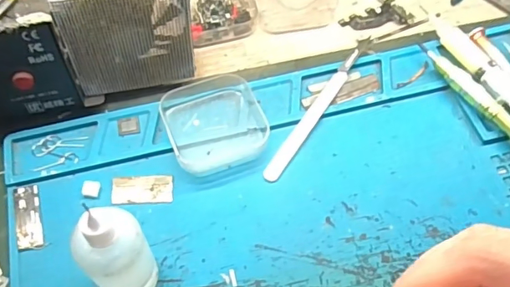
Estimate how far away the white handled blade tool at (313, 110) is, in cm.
32.9
